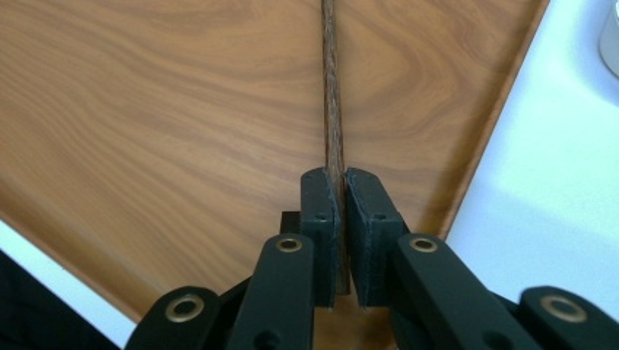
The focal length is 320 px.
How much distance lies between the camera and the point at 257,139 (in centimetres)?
13.7

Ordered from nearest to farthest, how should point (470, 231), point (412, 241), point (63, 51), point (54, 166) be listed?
1. point (412, 241)
2. point (470, 231)
3. point (54, 166)
4. point (63, 51)

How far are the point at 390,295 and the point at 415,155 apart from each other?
0.07m

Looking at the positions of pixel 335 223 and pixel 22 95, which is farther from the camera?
pixel 22 95

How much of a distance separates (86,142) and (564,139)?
20.7cm

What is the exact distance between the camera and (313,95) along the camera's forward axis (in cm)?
14.2

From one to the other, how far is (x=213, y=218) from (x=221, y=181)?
0.050 feet

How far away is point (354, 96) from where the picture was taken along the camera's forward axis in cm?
14.0

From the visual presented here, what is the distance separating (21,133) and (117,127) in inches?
1.86

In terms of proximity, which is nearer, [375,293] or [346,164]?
[375,293]

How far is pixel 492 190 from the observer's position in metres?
0.12

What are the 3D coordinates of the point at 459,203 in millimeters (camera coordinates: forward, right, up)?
(110, 52, -10)

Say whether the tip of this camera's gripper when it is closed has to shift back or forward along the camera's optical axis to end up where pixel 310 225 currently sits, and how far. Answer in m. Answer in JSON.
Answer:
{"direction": "back", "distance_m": 0.036}

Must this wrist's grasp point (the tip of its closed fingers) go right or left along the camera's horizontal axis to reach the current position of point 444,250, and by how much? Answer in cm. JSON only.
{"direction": "right", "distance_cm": 2.1}

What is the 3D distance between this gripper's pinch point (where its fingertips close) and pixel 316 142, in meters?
0.03

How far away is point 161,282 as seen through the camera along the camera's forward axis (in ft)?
0.39

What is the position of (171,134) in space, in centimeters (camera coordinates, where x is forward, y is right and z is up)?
(14.1, -6.1, 1.8)

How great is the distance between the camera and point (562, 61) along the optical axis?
0.14 metres

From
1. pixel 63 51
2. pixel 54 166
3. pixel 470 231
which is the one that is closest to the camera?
pixel 470 231

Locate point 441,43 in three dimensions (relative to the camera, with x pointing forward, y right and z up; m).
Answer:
(0.147, 0.062, 0.062)

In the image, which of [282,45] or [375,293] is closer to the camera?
[375,293]

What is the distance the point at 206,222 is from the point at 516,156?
0.420 ft

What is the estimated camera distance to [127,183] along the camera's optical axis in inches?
5.30

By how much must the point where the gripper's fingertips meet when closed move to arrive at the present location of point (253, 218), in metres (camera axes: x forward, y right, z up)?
(0.013, -0.031, -0.011)

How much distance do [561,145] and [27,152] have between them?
0.763 ft

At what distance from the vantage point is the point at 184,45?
0.16m

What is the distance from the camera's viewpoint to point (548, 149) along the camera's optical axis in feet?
0.42
